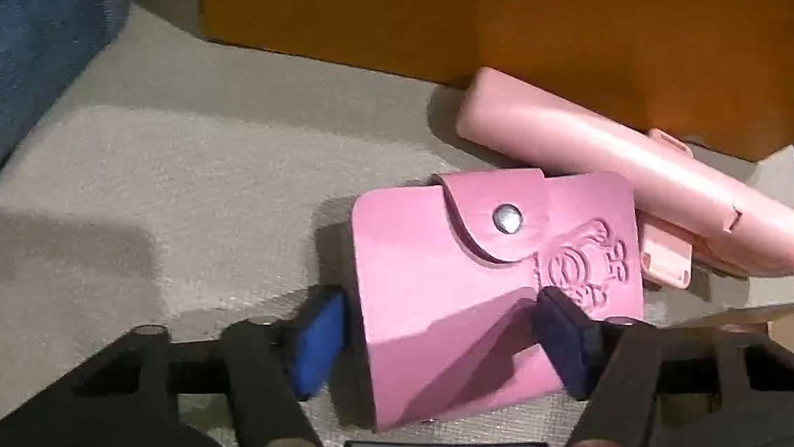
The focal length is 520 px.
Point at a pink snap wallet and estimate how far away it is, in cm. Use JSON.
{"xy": [456, 258], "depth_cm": 15.6}
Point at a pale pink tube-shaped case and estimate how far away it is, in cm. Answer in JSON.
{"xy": [689, 208], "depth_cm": 18.8}
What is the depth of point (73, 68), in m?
0.151
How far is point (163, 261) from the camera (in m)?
0.148
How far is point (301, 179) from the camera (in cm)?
17.4
